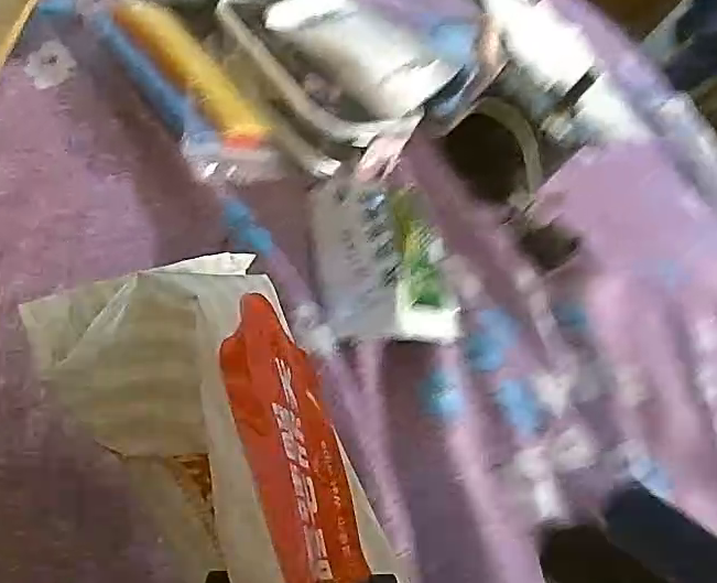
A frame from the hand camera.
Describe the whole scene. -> A pale package with a bold red printed area is in the foreground, near the gripper. Behind it, a blurry mix of items, including a white and green packet and something long and yellow, lies on a purple cloth with blue and white flowers.
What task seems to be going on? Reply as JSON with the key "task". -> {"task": "handling a packaged item among assorted things"}
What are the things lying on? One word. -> Cloth
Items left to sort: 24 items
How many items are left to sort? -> There are 24 items left to sort.
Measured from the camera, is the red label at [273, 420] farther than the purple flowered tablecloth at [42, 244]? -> No.
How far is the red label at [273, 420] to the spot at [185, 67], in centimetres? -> 18.4 centimetres.
